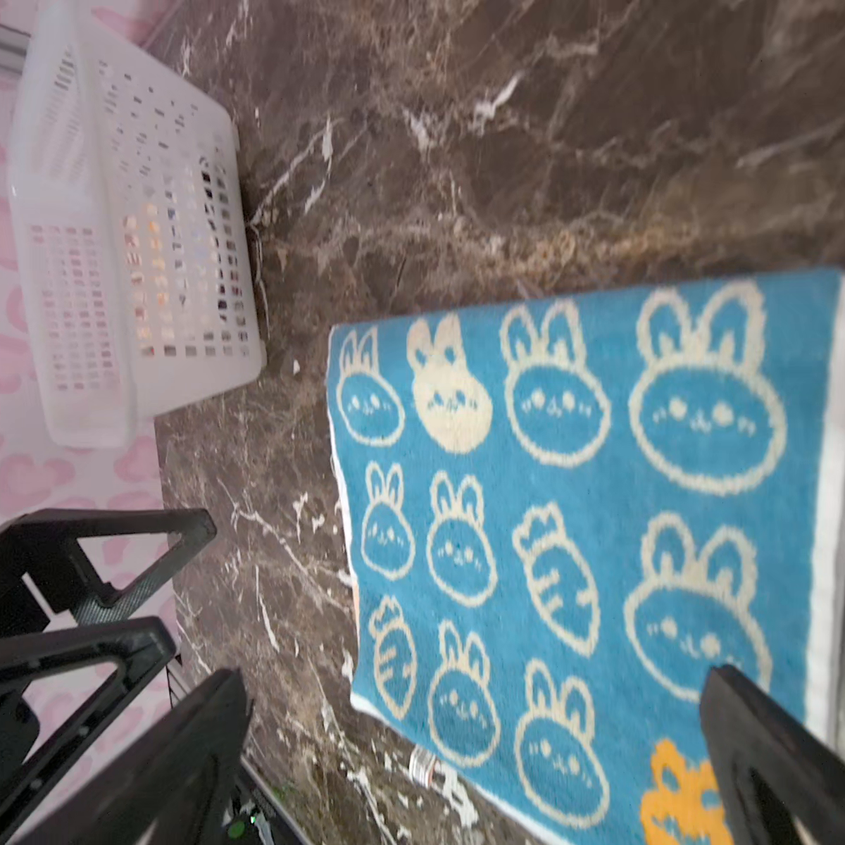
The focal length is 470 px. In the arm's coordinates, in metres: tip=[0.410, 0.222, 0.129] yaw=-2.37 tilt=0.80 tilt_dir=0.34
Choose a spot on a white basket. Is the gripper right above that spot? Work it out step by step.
White basket: pixel (124, 177)
Where the gripper would land: (671, 530)
Offset right in the image ~ -0.293 m
Offset up in the image ~ 0.155 m
Image right, in the arm's axes = (cos(yaw), sin(yaw)) = (cos(-2.37), sin(-2.37)) = (-0.717, -0.697)
Image up, in the arm's axes = (-sin(yaw), cos(yaw)) = (0.697, -0.717)
Move = offset right * image right + offset up * image up = -0.293 * (-0.717, -0.697) + 0.155 * (0.697, -0.717) = (0.318, 0.093) m
New position = tip + move = (0.410, 0.222) + (0.318, 0.093) = (0.728, 0.315) m
Length of the move = sqrt(0.318**2 + 0.093**2) = 0.331 m
Lined up (within 0.02 m)? 0.331 >= 0.02, so no
